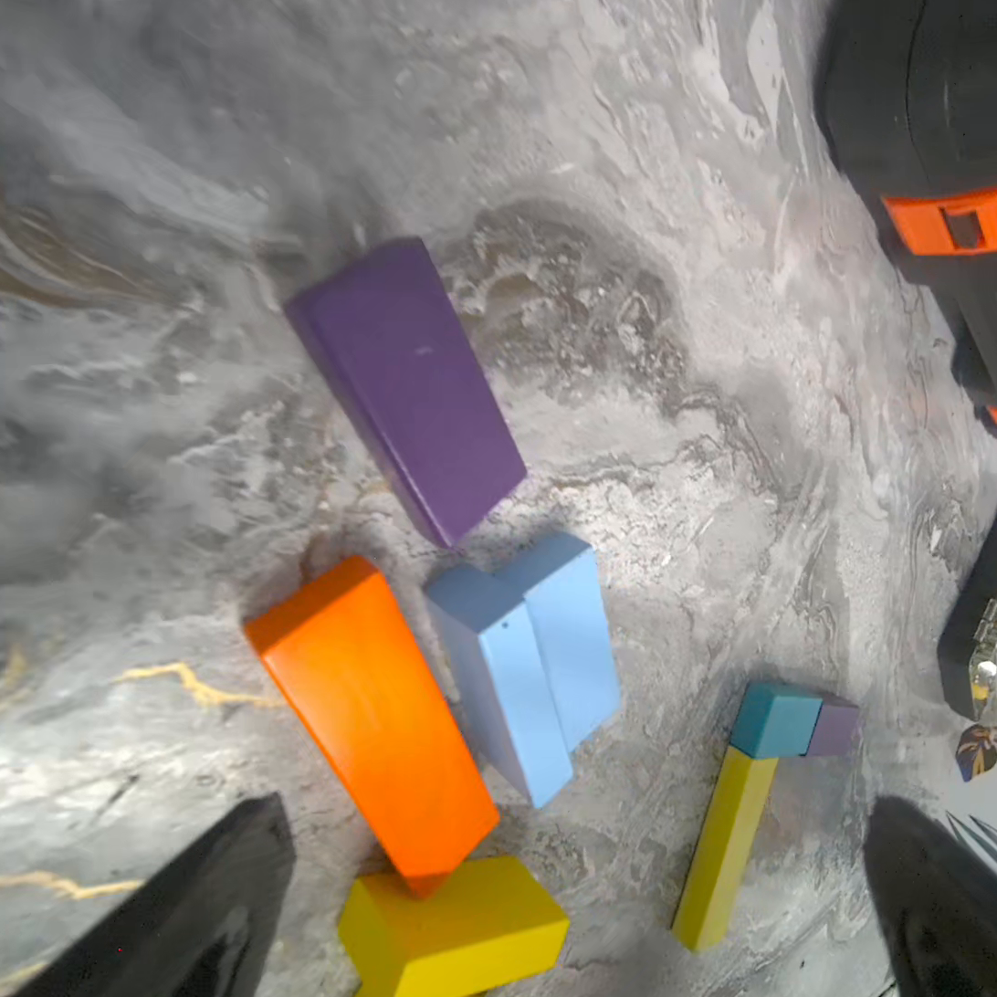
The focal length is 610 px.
Identify whether the orange block located at (337, 645) is left or right of the gripper in the image.
A: right
B: left
Answer:
B: left
Is the purple block located at (380, 326) on the gripper's line, within 50 mm?
A: Yes
B: No
Answer:
B: No
How much space is there between your fingertips and the long yellow block located at (745, 779)?
A: 106 mm
B: 462 mm
C: 51 mm
D: 222 mm
Answer:
D: 222 mm
How far would my fingertips travel in a straight line to get to the teal block located at (775, 721)?
A: 132 mm
B: 225 mm
Answer:
B: 225 mm
How deep is the orange block located at (337, 645) relative to the fingertips, in the gripper's pointing direction?
A: 12 mm
B: 22 mm
C: 42 mm
D: 6 mm
Answer:
C: 42 mm
Given the gripper's current pointing direction, how far ahead of the fingertips is the purple block located at (380, 326)?
A: 459 mm
B: 237 mm
C: 122 mm
D: 63 mm
Answer:
D: 63 mm
